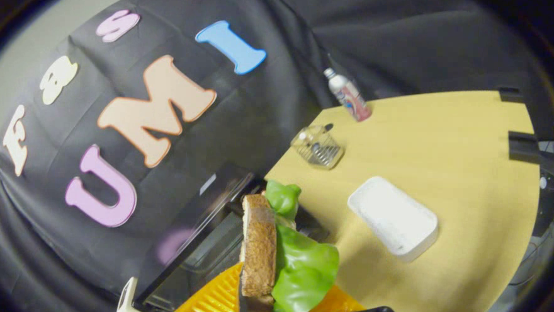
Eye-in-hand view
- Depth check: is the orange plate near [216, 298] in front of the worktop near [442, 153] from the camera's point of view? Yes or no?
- yes
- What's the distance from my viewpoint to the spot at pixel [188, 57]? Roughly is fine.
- Looks like 634 mm.
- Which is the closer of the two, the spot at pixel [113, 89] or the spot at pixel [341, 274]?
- The spot at pixel [341, 274] is the nearer one.
